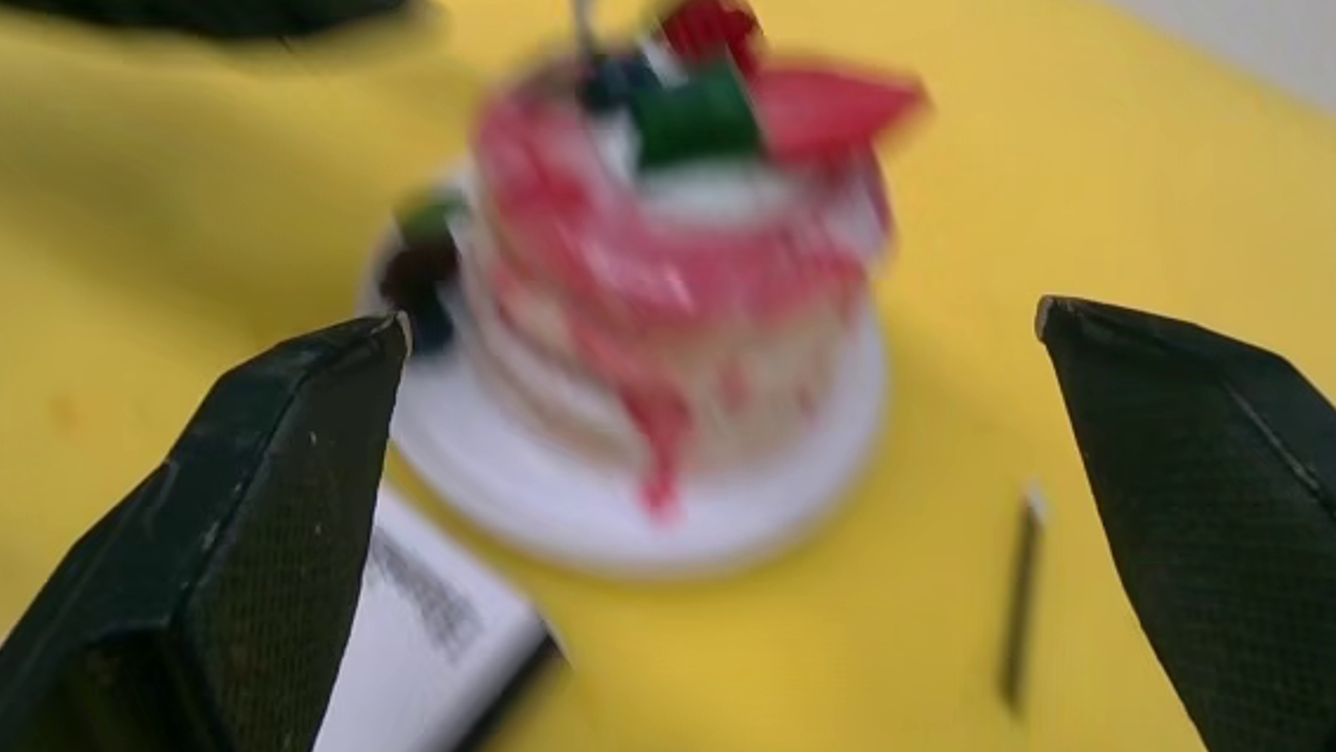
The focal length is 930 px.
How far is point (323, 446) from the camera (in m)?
0.078
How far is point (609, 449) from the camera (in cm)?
18.0
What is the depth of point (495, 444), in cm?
18.7
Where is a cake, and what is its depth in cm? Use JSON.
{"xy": [668, 236], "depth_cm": 15.7}
